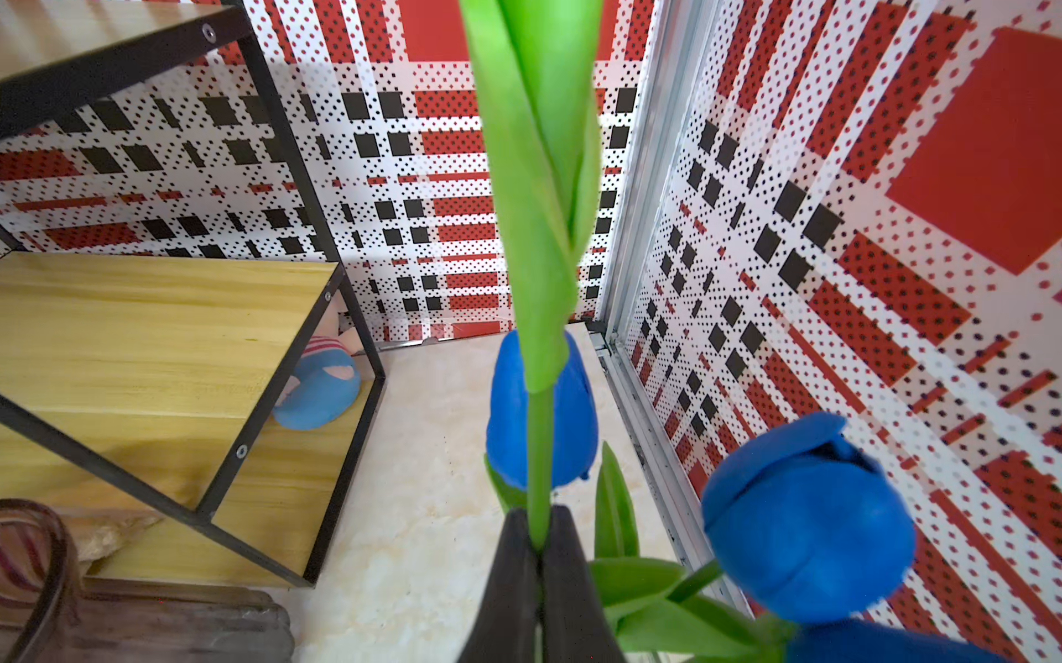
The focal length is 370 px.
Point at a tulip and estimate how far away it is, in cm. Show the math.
Pixel: (809, 528)
Edge pixels: (726, 571), (886, 479)
Size in pixels = √((886 − 726)² + (571 − 479)²) = 185 px
True size ≈ 3.9 cm
Depth = focal length × true size / size in pixels = 370 × 3.9 / 185 = 7.8 cm
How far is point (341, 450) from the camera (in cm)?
39.4
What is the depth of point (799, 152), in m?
0.256
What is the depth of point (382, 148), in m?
0.370
